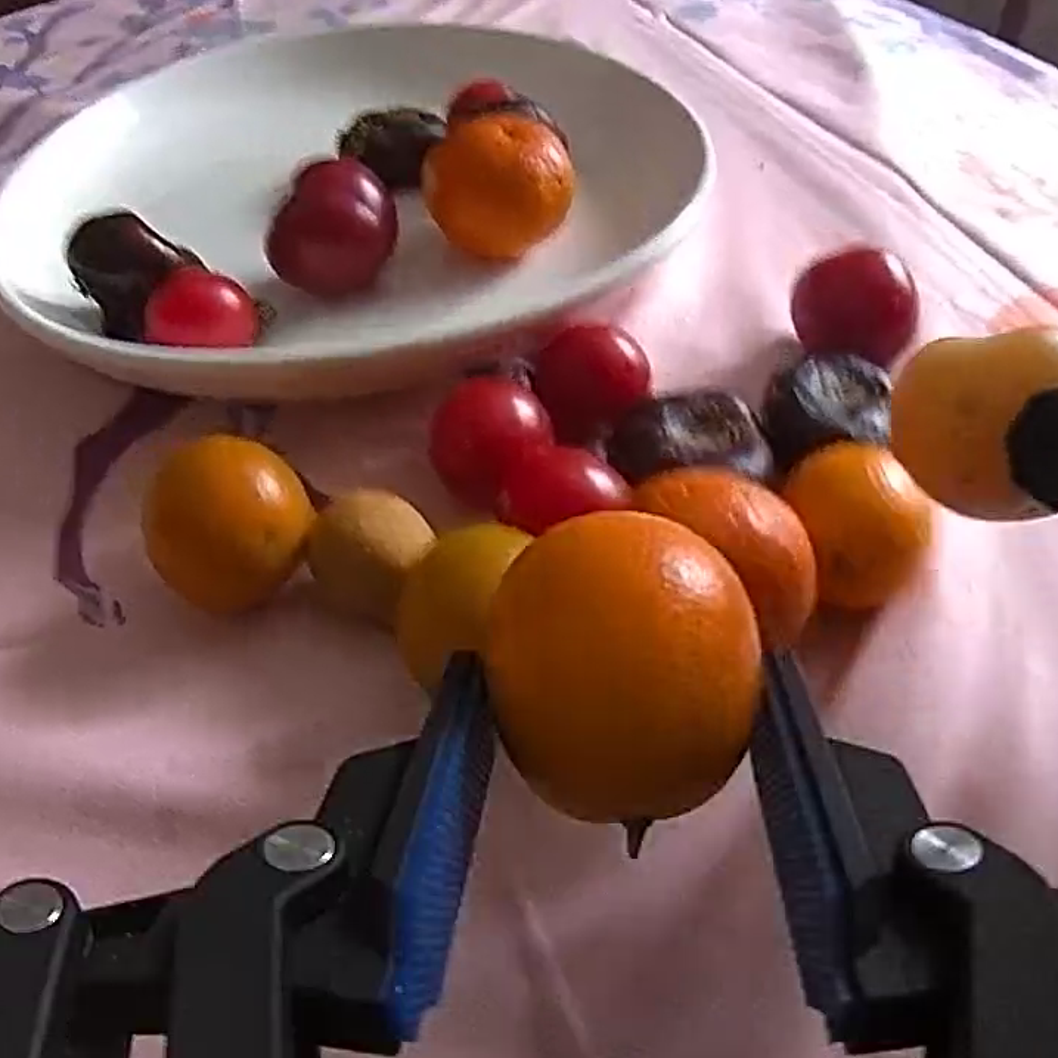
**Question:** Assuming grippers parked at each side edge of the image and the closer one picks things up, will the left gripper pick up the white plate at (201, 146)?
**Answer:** yes

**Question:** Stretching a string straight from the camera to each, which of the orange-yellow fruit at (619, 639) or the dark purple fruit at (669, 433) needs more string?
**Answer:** the dark purple fruit

